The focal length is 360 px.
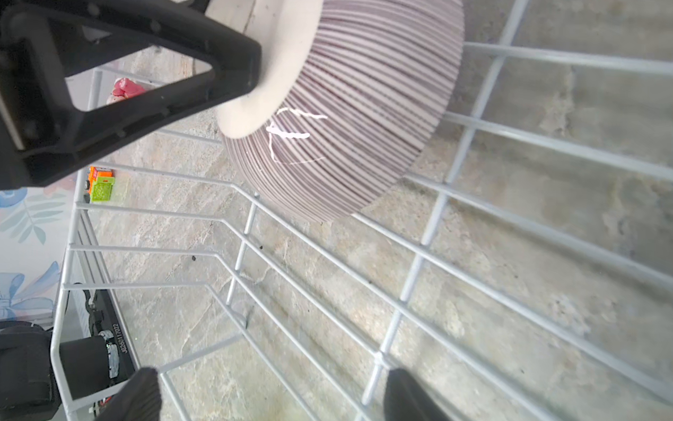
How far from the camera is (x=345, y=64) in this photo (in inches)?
4.13

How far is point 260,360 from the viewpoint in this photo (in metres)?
0.256

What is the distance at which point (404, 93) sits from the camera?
0.109 metres

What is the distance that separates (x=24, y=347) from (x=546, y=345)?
44.8 cm

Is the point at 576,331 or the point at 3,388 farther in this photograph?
the point at 3,388

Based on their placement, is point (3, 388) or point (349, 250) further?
point (3, 388)

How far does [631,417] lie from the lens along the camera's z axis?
5.54 inches

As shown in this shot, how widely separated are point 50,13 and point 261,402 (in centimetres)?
25.2

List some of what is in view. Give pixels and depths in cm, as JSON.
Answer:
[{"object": "bowl", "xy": [383, 76], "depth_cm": 10.6}]

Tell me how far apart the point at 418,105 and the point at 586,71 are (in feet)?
0.244

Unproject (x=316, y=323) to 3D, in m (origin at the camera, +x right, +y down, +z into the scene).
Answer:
(-0.014, 0.064, 0.224)

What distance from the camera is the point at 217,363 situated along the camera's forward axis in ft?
0.946

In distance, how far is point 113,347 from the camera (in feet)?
1.325

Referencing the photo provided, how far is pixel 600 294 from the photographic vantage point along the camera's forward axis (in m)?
0.145

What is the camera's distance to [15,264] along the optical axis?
0.563 m

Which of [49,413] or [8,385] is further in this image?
[49,413]

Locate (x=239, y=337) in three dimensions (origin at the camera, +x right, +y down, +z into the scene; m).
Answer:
(-0.075, 0.089, 0.268)

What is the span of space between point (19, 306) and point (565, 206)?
2.819 ft
